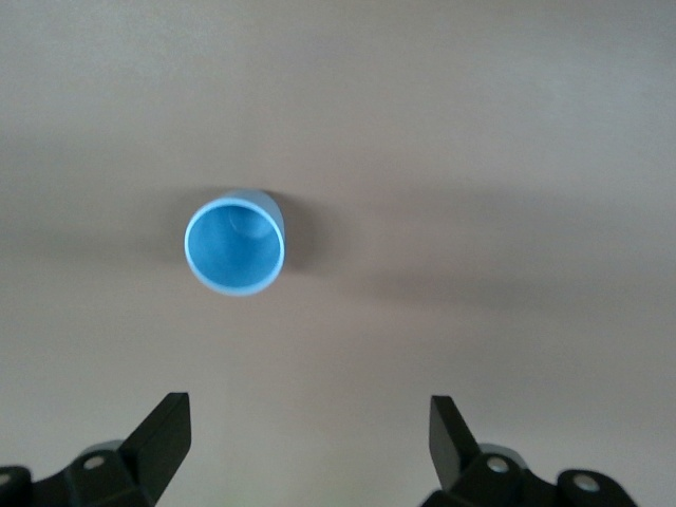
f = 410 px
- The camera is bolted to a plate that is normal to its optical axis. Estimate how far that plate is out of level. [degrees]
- 20°
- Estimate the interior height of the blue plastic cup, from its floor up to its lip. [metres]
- 0.10 m
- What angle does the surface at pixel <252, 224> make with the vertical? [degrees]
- 88°
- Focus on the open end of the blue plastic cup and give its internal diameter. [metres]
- 0.07 m
